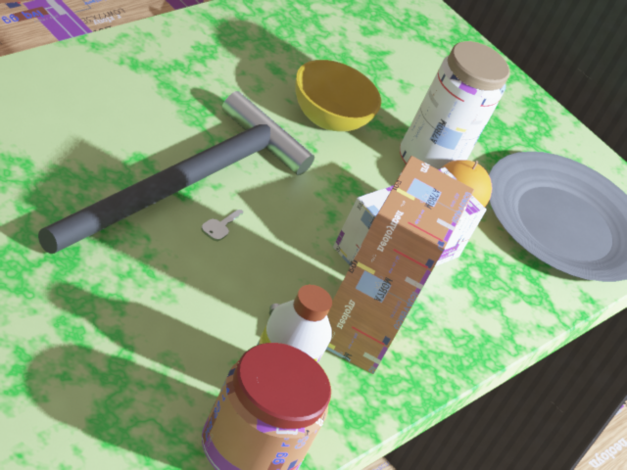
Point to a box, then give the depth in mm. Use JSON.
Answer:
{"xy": [395, 262], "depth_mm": 1269}

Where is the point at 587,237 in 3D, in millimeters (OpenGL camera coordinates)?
(298, -3, -1604)

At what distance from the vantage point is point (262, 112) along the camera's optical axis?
1530 millimetres

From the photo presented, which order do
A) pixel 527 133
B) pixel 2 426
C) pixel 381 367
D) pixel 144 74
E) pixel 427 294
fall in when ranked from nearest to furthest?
pixel 2 426 < pixel 381 367 < pixel 427 294 < pixel 144 74 < pixel 527 133

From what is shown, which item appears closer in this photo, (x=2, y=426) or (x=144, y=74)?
(x=2, y=426)

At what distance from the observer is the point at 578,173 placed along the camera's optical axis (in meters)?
1.665

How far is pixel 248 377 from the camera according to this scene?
1166 millimetres

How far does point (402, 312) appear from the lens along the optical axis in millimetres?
1298

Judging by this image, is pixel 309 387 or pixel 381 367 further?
pixel 381 367

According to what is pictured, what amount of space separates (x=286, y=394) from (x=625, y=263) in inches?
21.73

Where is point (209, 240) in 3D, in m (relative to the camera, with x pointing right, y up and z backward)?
(-0.099, -0.005, -1.405)

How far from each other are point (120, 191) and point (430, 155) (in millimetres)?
357

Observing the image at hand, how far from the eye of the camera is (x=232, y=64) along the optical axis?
1.615 m

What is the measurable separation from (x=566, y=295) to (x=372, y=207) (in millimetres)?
254

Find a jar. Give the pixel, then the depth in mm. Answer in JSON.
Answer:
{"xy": [457, 105], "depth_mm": 1513}

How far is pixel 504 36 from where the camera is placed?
6.194ft

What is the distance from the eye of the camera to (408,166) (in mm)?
1304

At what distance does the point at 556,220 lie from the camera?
1606 mm

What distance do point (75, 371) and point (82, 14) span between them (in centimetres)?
170.2
